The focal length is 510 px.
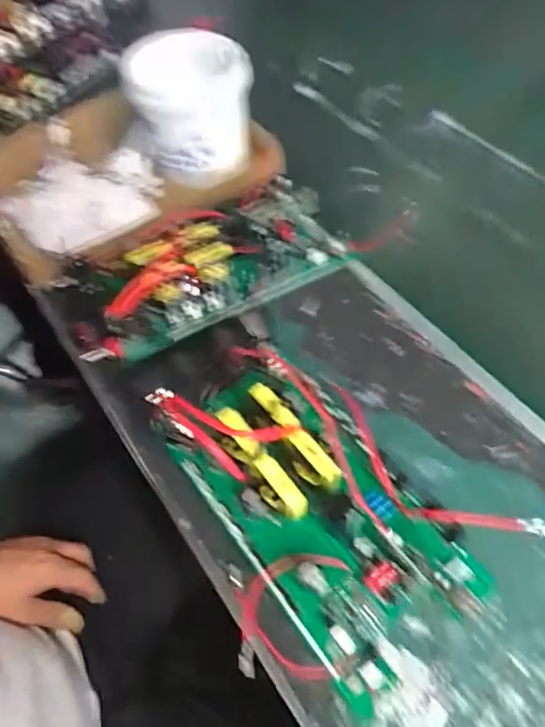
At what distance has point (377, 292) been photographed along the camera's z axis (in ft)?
1.651

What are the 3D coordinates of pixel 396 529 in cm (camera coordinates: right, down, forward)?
(9.2, 12.3, 38.0)

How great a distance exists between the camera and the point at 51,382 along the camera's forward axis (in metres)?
1.307

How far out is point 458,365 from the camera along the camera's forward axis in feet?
1.520

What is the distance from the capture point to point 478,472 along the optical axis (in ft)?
1.324

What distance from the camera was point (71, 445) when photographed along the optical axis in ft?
4.082

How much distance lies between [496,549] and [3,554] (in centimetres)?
40.3

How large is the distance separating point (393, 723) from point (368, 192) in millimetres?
526

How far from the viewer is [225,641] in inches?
22.06

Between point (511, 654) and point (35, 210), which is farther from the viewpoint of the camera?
point (35, 210)

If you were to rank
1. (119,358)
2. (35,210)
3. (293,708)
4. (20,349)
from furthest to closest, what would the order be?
(20,349) → (35,210) → (119,358) → (293,708)

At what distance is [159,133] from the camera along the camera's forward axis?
1.794ft

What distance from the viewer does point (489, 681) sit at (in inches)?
12.96

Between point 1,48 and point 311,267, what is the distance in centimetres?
42.3

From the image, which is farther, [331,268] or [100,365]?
[331,268]

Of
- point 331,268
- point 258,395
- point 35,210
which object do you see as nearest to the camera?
point 258,395

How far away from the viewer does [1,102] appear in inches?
24.59

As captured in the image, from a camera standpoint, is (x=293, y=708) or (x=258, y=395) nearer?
(x=293, y=708)

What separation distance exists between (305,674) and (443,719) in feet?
0.294

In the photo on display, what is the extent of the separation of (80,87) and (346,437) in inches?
21.90

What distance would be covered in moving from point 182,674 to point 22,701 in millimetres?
215

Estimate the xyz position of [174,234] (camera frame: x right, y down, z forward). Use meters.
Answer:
(-0.099, -0.131, 0.520)

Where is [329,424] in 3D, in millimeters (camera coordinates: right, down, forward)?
(47, 50, 421)
